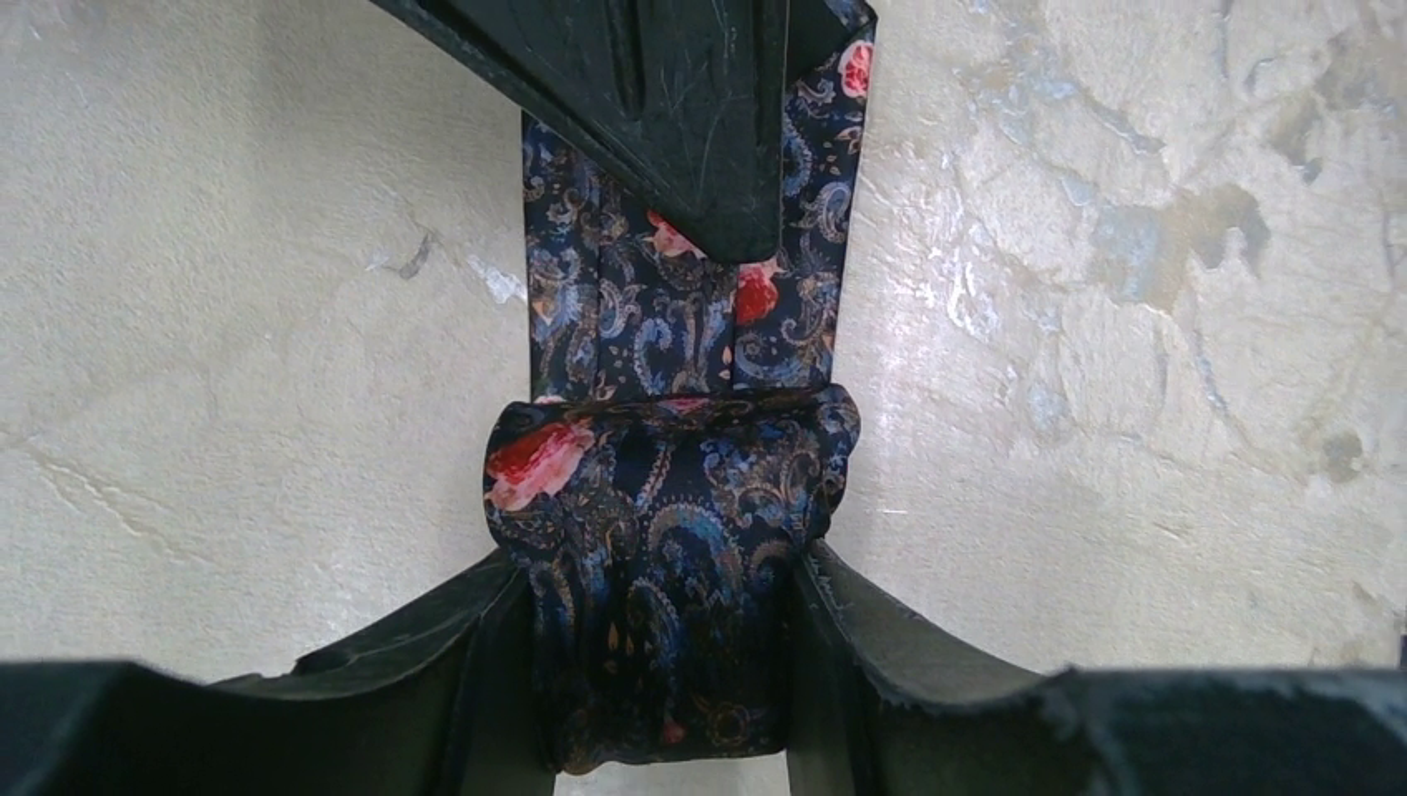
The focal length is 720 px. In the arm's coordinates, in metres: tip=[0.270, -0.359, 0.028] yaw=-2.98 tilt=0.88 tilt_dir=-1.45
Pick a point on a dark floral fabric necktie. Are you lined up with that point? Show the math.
Dark floral fabric necktie: at (666, 460)
Going straight down, the gripper lands at: (677, 518)
Gap right in the picture ≈ -0.002 m
Gap up in the picture ≈ 0.013 m
Picture right, in the arm's axes = (cos(yaw), sin(yaw)) = (cos(-2.98), sin(-2.98)) = (-0.987, -0.161)
Picture up, in the arm's axes = (-sin(yaw), cos(yaw)) = (0.161, -0.987)
Move = gap right * picture right + gap up * picture up = -0.002 * (-0.987, -0.161) + 0.013 * (0.161, -0.987) = (0.004, -0.013) m
Goal = tip + move = (0.270, -0.359) + (0.004, -0.013) = (0.274, -0.372) m
Distance to move = sqrt(0.004^2 + (-0.013)^2) = 0.014 m
Lined up (within 0.02 m)? 0.014 < 0.02, so yes
